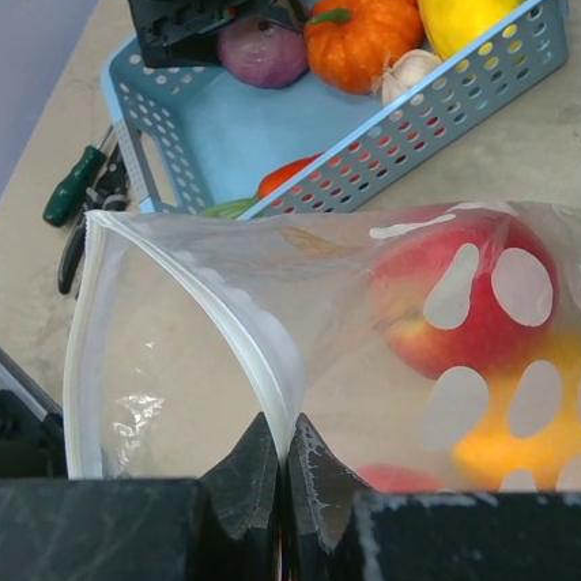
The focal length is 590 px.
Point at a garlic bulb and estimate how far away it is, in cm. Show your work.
Position in the image: (415, 57)
Edge pixels: (378, 93), (430, 53)
Span in pixels = √((430 − 378)² + (93 − 53)²) = 66 px
Real span ≈ 4.0 cm
Distance = focal length × real span / span in pixels = 590 × 4.0 / 66 = 35.8 cm
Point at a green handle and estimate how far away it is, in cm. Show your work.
Position in the image: (67, 197)
Edge pixels: (51, 223), (96, 148)
Span in pixels = √((96 − 51)² + (223 − 148)²) = 87 px
Real span ≈ 8.4 cm
Distance = focal length × real span / span in pixels = 590 × 8.4 / 87 = 57.0 cm
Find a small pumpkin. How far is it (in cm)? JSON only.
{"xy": [363, 27], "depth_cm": 39.3}
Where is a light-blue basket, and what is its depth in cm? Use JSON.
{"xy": [227, 129], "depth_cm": 50.2}
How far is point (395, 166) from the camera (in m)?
0.394
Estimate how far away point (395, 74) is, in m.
0.383
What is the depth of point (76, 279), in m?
0.565
